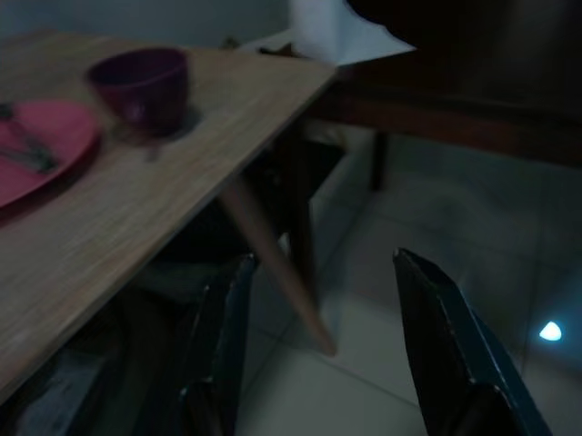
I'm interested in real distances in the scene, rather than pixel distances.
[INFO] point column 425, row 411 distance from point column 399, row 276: 0.036 meters.
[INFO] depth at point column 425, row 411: 0.082 meters.
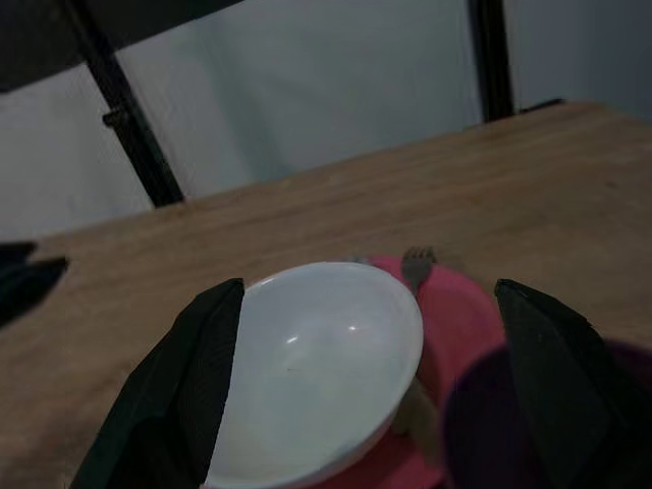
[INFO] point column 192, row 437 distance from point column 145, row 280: 0.509 meters.
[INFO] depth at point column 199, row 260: 0.543 meters.
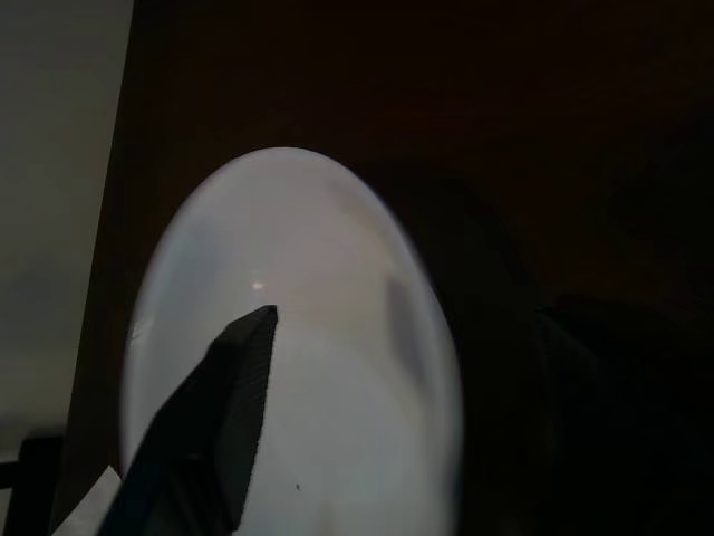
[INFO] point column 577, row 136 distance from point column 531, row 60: 0.027 meters.
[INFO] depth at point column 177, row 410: 0.070 meters.
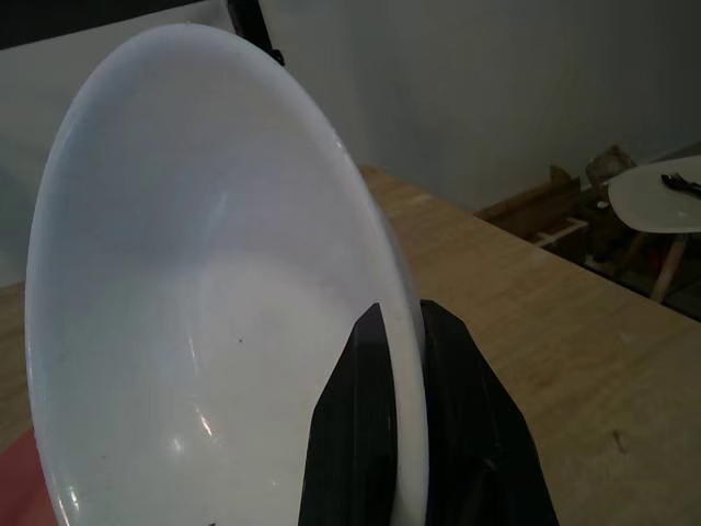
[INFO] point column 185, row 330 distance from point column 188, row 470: 0.045 meters.
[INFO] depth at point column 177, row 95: 0.109 meters.
